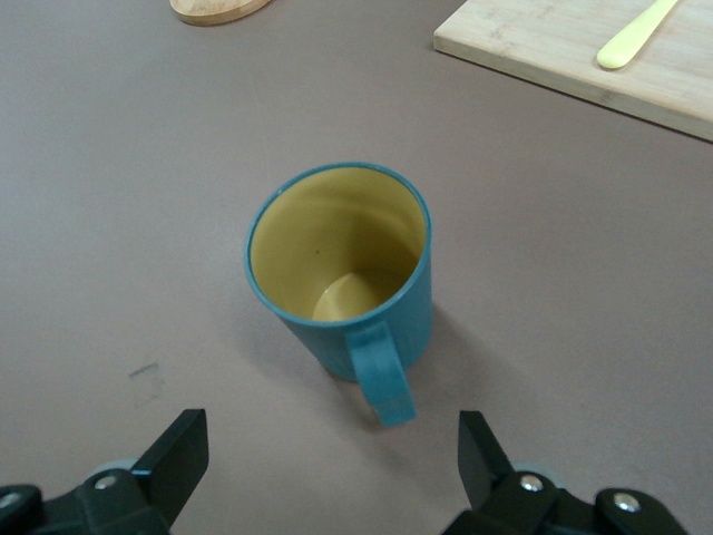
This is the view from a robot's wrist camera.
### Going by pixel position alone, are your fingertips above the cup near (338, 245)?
no

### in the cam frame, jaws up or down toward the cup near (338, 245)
up

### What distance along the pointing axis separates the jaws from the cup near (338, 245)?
0.091 metres

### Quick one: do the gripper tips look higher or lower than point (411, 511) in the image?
higher

